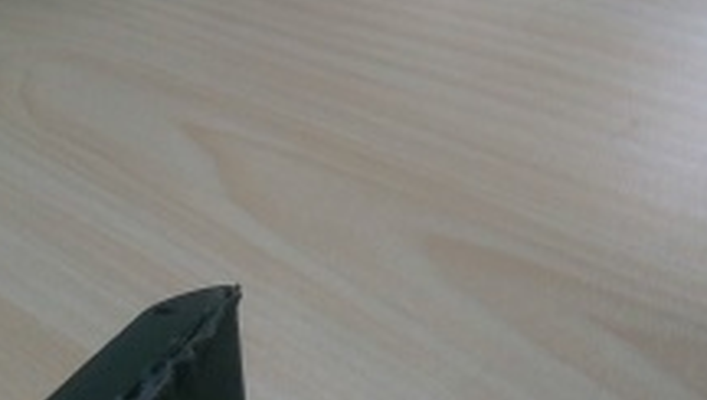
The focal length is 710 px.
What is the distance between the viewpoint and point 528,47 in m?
0.223

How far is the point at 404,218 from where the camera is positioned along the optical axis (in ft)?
0.595

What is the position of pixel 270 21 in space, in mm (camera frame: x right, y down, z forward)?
(-27, -60, 253)

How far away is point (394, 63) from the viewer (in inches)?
8.94

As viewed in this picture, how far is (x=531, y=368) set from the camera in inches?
5.76

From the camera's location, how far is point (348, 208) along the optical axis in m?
0.187

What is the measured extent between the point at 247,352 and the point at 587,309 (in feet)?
0.253

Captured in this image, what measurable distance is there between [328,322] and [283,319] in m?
0.011

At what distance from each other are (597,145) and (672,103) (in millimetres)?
29

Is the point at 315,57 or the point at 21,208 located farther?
the point at 315,57

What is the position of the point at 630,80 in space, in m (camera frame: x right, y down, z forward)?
(0.082, -0.035, 0.206)

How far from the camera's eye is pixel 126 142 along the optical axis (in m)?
0.218

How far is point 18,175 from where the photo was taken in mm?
215

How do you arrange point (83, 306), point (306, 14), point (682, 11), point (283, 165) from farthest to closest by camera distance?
point (306, 14), point (682, 11), point (283, 165), point (83, 306)

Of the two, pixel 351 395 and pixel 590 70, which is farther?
pixel 590 70

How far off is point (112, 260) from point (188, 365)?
116mm

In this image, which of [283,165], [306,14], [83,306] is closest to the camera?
[83,306]

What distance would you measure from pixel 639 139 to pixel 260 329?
11.2cm

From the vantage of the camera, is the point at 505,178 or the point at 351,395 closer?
the point at 351,395

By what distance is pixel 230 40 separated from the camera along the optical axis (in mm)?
248

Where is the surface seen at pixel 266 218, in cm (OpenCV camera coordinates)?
(-2.2, 0.5, 18.9)

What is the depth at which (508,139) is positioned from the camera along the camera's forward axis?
0.196 meters

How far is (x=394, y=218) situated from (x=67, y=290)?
0.082 metres
